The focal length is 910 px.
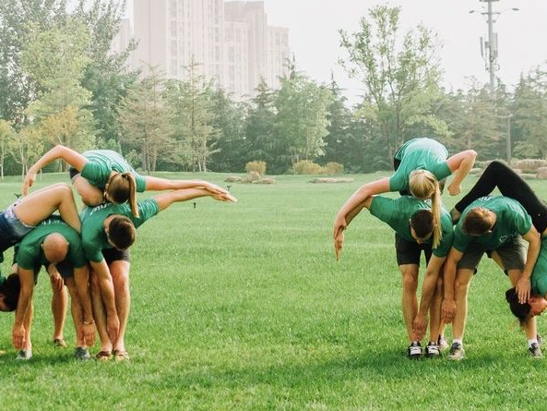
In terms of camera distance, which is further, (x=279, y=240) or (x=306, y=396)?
(x=279, y=240)

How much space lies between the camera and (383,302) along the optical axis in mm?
9243

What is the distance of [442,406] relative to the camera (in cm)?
536

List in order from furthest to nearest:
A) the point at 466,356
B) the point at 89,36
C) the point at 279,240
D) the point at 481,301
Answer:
the point at 89,36, the point at 279,240, the point at 481,301, the point at 466,356

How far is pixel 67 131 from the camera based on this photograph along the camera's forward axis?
5624 centimetres

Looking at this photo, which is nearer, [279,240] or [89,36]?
[279,240]

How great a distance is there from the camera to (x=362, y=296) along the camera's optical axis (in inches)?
379

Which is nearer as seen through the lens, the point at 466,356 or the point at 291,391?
the point at 291,391

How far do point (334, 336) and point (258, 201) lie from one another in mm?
21566

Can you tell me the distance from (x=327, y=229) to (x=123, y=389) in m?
12.7

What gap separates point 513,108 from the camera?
218 ft

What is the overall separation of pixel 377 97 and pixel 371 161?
748cm

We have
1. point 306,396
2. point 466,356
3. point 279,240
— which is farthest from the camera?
point 279,240

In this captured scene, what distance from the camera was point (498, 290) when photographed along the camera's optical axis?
10037 millimetres

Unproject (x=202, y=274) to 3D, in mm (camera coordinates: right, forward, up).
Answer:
(-892, 11394, -869)

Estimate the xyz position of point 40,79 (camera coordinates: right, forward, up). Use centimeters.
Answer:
(-1635, 6372, 879)

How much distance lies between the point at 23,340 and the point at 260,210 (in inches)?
712

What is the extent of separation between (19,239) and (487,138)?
59.9 metres

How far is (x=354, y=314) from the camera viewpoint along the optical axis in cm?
856

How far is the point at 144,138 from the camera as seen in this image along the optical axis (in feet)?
195

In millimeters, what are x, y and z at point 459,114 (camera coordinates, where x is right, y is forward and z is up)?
(13109, 64201, 6357)

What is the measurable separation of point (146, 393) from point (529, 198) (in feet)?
10.2

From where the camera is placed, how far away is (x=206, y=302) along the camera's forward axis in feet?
30.4
